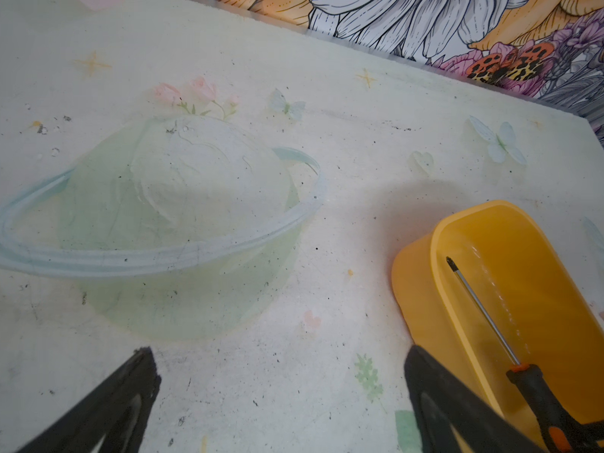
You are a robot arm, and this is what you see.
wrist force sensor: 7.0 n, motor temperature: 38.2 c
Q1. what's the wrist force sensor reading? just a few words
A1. 7.0 n

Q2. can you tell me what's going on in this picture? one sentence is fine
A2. a gripper is over a pale, worn surface printed with a ringed planet, flowers and butterflies, with a yellow container holding a screwdriver on the right.

Q3. Who's farther from the camera here, the slim orange-capped screwdriver at (x=533, y=388) or the point at (x=163, y=370)?
A3. the slim orange-capped screwdriver at (x=533, y=388)

Q4. Distance, the point at (x=304, y=103) to the point at (x=163, y=370), in inches?
A4. 11.5 inches

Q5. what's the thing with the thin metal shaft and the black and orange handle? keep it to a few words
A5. a screwdriver

Q6. Quick check: how far is the point at (x=134, y=50) from the slim orange-capped screwdriver at (x=533, y=388), in inches?
A6. 19.1 inches

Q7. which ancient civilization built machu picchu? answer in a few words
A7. the inca

Q8. What depth does the camera see the point at (x=295, y=391) at, in inches?
A8. 8.0 inches

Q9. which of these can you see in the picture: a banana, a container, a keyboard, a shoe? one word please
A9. container

